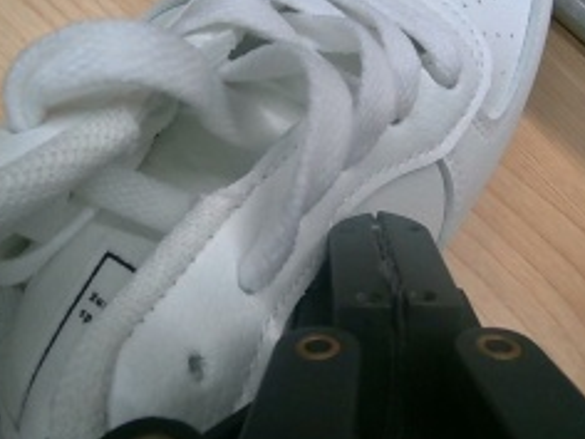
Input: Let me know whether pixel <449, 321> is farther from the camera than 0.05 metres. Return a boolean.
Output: true
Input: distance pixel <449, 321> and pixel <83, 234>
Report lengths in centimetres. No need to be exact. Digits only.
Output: 7
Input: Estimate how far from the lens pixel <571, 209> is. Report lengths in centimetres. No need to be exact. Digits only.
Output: 19
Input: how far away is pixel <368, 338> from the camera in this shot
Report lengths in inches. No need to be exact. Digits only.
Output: 3
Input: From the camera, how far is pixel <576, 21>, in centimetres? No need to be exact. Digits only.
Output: 20
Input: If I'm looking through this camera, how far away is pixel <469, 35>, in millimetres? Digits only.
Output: 142
